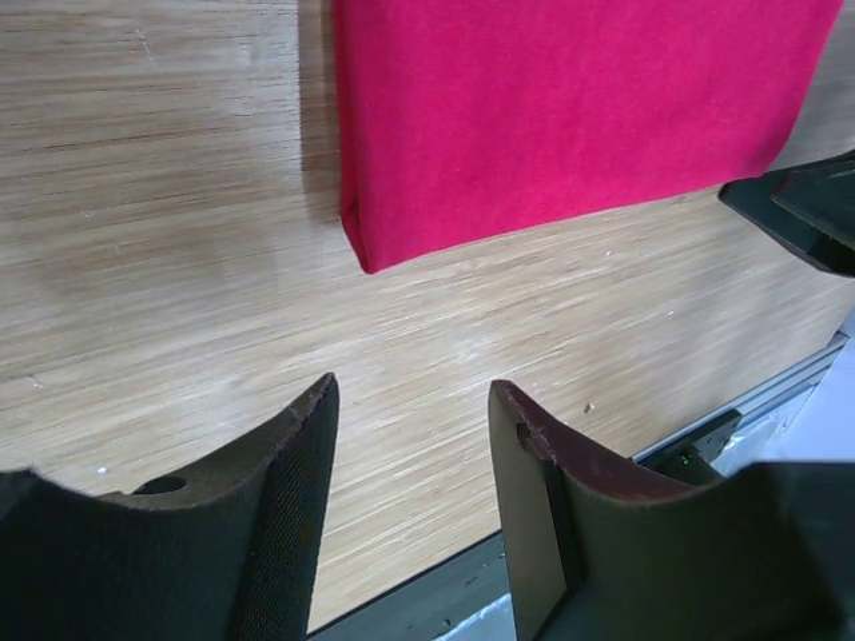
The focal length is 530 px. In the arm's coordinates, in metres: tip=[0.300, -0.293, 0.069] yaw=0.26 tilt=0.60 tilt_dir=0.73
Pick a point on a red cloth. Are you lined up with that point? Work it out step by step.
Red cloth: at (497, 116)
Where the gripper would land if lowered straight down: (335, 295)
Offset right in the picture ≈ 0.053 m
Offset up in the picture ≈ 0.059 m
Picture right, in the arm's axes = (cos(yaw), sin(yaw)) = (cos(0.26), sin(0.26)) = (0.966, 0.257)
Picture up, in the arm's axes = (-sin(yaw), cos(yaw)) = (-0.257, 0.966)
Move = offset right × picture right + offset up × picture up = 0.053 × (0.966, 0.257) + 0.059 × (-0.257, 0.966) = (0.036, 0.071) m
Goal = tip + move = (0.300, -0.293) + (0.036, 0.071) = (0.336, -0.222) m
Distance to move = √(0.036² + 0.071²) = 0.080 m
Lined up (within 0.02 m)? 0.080 ≥ 0.02, so no
